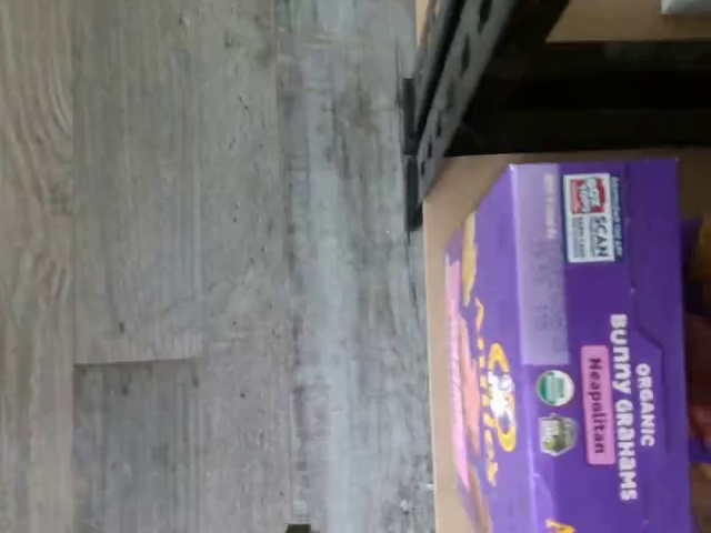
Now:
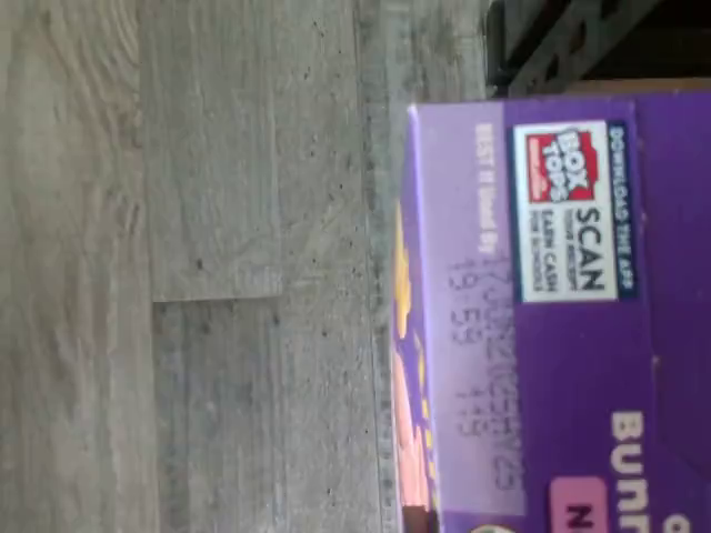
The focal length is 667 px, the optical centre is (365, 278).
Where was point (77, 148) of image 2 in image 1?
[10, 214]
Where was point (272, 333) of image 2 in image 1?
[191, 395]
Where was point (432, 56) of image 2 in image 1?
[352, 127]
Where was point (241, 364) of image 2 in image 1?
[159, 425]
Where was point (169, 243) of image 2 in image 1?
[93, 306]
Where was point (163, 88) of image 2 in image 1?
[94, 158]
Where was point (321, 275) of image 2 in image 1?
[241, 337]
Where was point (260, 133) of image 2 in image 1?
[185, 200]
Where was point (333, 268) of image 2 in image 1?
[253, 329]
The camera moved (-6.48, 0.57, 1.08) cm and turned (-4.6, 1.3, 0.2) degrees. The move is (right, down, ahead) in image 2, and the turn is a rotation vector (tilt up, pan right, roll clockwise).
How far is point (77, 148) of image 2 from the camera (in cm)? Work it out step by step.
In image 1: (10, 214)
Lens distortion: small
Corrected for the turn = (10, 214) rotated by (4.6, -1.3, -0.2) degrees = (-14, 160)
Shift in x = -14 - 77 = -91 px
Pixels from centre = -14 - 365 = -379 px
Depth = (focal length * move right - pixels from centre * move ahead) / shift = (667 * (-6.48) - (-379) * 1.08) / (-91) = (-4322.16 - (-409.32)) / (-91) = -3912.84 / (-91) = 43.0 cm
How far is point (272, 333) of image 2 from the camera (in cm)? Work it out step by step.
In image 1: (191, 395)
Lens distortion: small
Corrected for the turn = (191, 395) rotated by (4.6, -1.3, -0.2) degrees = (177, 342)
Shift in x = 177 - 272 = -95 px
Pixels from centre = 177 - 365 = -188 px
Depth = (focal length * move right - pixels from centre * move ahead) / shift = (667 * (-6.48) - (-188) * 1.08) / (-95) = (-4322.16 - (-203.04)) / (-95) = -4119.12 / (-95) = 43.4 cm
